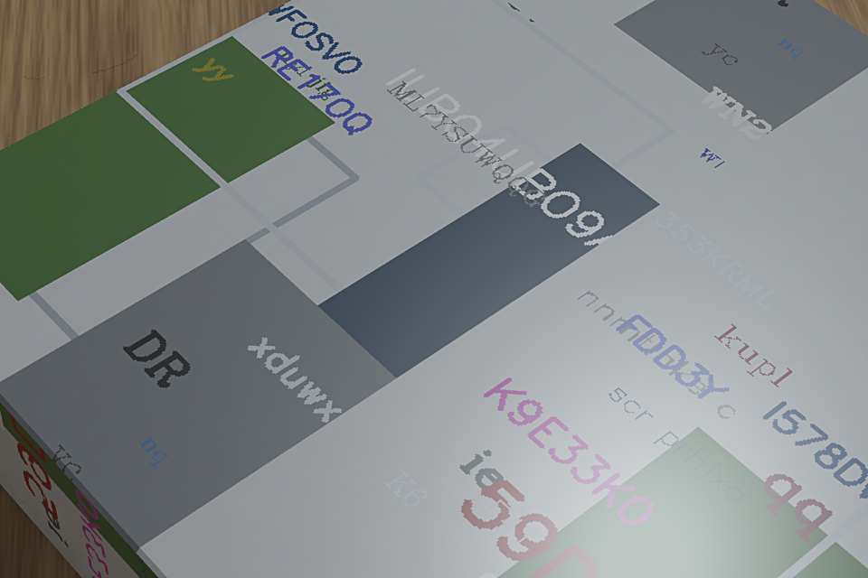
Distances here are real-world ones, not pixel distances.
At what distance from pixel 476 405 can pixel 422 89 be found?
82 millimetres

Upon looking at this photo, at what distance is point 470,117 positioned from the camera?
1.195 ft

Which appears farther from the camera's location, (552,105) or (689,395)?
(552,105)

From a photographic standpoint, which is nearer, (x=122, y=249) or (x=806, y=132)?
(x=122, y=249)

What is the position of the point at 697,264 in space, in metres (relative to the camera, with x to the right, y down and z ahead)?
(0.049, -0.005, 0.340)

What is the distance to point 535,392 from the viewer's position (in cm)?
31.8

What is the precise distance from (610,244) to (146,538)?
0.346 feet

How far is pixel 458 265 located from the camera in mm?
337

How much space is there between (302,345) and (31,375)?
0.05 m

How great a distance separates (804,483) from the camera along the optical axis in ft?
1.01

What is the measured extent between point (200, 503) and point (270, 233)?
0.06 meters

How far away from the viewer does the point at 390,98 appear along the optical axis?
0.37 m

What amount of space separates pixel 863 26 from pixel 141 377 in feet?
0.71

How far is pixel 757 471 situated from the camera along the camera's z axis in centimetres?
30.9

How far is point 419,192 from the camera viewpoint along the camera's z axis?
1.147 ft

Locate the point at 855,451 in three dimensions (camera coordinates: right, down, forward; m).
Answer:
(0.073, 0.028, 0.312)

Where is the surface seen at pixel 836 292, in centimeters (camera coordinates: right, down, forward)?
(7.5, 0.1, 33.7)

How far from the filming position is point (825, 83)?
375 millimetres

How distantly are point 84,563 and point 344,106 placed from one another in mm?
105

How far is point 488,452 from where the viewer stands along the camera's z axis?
1.014ft
